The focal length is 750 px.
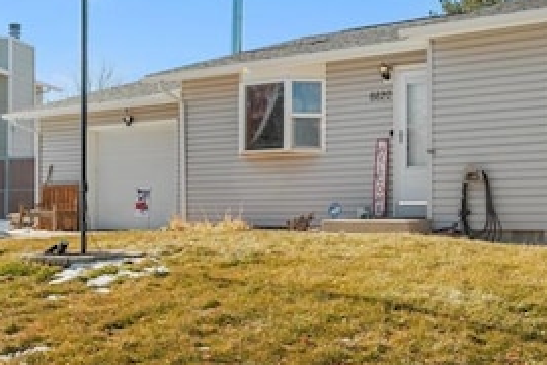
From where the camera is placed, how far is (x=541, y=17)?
9120 millimetres

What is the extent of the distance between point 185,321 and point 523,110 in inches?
242

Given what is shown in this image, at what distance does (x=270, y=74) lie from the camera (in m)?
12.8

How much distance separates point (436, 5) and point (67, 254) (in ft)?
69.4

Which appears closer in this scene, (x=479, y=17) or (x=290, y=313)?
(x=290, y=313)

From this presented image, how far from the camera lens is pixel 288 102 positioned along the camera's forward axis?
12.5 m

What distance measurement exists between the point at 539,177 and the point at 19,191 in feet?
53.1

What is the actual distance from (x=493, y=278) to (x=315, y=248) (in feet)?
7.39

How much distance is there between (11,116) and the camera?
18.6 m

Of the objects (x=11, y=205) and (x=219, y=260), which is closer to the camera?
(x=219, y=260)

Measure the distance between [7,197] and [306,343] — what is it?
752 inches

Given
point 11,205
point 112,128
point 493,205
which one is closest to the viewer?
point 493,205

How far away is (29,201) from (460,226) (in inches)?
571

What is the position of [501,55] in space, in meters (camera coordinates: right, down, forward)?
(3.06, -1.71, 9.79)

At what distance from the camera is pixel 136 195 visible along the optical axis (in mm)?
16116

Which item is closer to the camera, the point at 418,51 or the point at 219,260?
the point at 219,260

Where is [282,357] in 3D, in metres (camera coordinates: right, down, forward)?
(0.06, 1.00, 4.33)

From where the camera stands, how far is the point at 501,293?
5.23m

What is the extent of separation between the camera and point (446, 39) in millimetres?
10350

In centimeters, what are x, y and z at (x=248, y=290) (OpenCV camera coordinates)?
(-17, 80, 570)

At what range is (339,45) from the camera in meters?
12.5

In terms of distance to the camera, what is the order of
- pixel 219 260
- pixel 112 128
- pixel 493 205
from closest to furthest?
1. pixel 219 260
2. pixel 493 205
3. pixel 112 128

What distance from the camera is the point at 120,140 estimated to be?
16.6 metres
